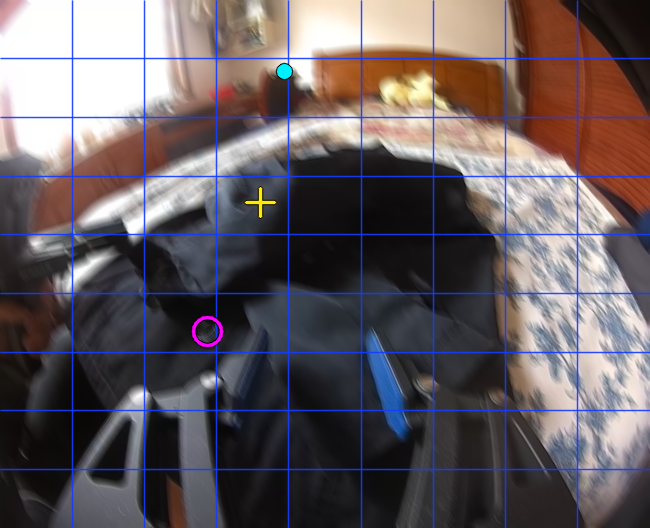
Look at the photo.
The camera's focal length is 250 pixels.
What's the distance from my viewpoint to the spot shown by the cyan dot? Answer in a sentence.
The z-distance from the camera to the spot shown by the cyan dot is 1666 millimeters.
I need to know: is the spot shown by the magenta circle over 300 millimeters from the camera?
No
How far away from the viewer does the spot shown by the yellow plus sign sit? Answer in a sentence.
The spot shown by the yellow plus sign appears at a camera distance of 197 millimeters.
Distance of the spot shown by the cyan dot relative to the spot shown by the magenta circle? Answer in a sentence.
The segment joining the spot shown by the magenta circle and the spot shown by the cyan dot has a length of 2325 millimeters.
